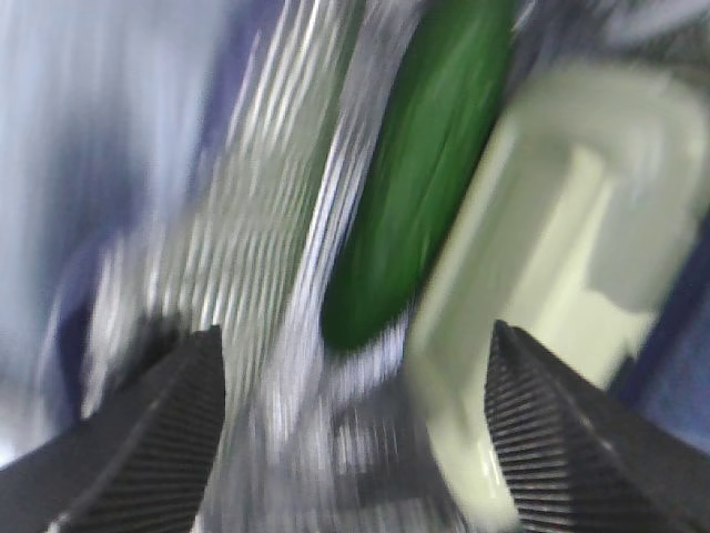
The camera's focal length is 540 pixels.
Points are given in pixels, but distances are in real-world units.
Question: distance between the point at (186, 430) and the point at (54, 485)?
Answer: 3.3 cm

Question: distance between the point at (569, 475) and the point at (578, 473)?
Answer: 0.4 cm

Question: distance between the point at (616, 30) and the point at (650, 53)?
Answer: 2.0 cm

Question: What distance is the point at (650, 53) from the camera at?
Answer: 20.9 cm

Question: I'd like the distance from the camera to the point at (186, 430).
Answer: 9.7 cm

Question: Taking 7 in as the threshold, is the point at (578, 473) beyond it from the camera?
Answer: no

